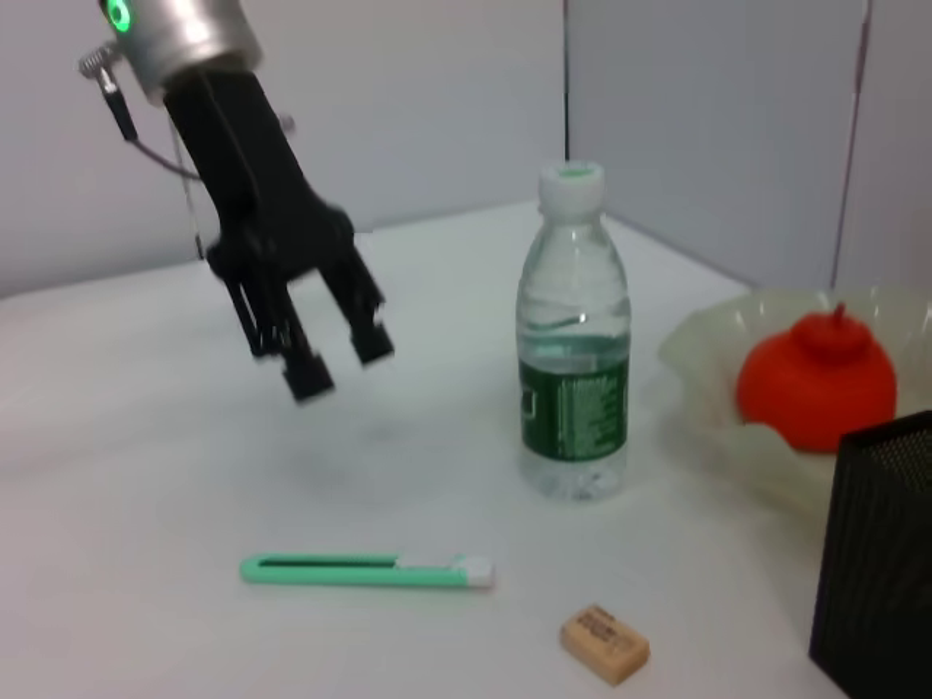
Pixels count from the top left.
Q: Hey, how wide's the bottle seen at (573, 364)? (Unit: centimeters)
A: 5.8 cm.
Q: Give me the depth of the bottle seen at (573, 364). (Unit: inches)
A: 17.5 in.
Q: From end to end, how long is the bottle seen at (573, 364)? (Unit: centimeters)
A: 18.0 cm.
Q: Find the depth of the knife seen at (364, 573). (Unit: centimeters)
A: 42.9 cm.
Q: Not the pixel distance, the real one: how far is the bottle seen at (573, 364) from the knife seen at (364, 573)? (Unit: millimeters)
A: 145 mm.
